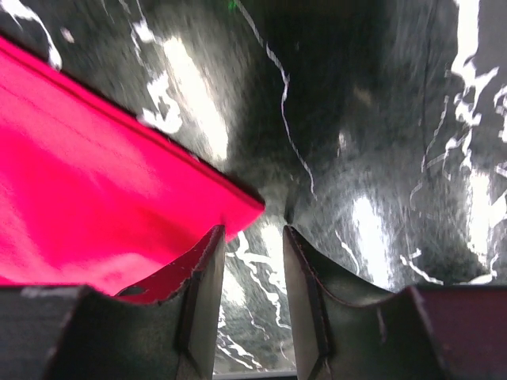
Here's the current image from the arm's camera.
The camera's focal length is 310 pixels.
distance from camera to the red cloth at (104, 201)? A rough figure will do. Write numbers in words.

fourteen centimetres

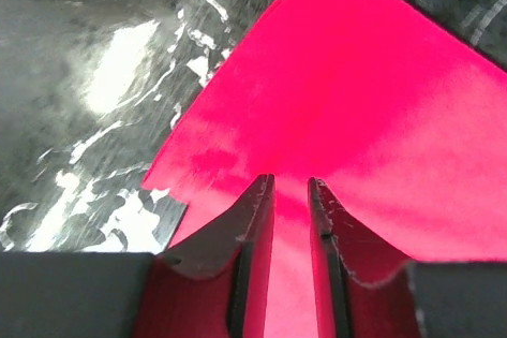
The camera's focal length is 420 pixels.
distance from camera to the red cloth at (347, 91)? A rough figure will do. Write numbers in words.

fourteen centimetres

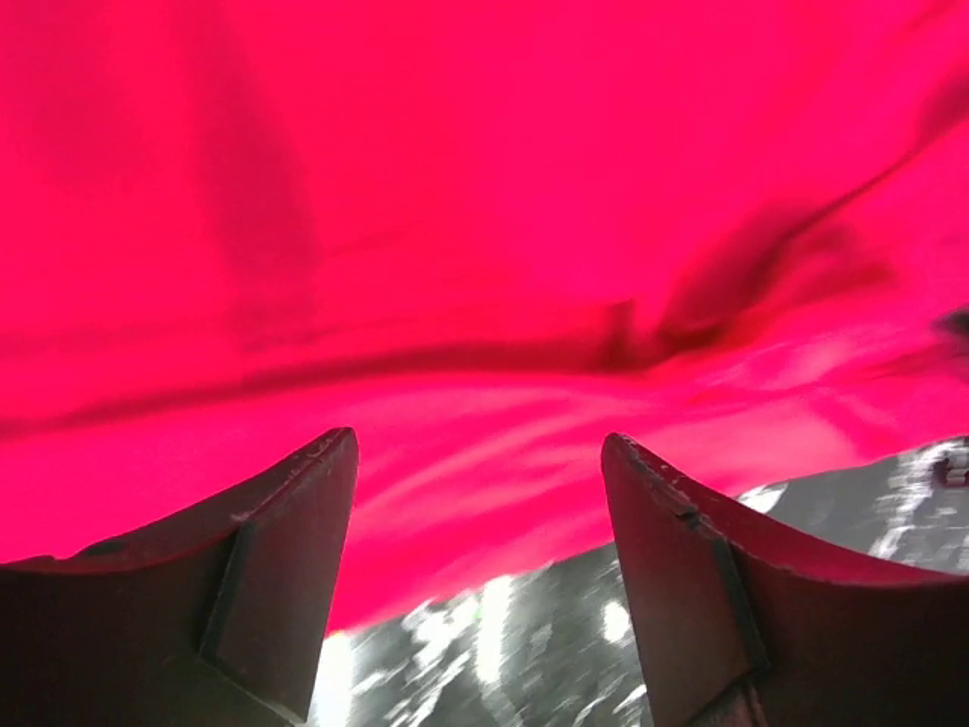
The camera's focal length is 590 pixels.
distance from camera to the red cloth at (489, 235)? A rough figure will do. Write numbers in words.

seventeen centimetres

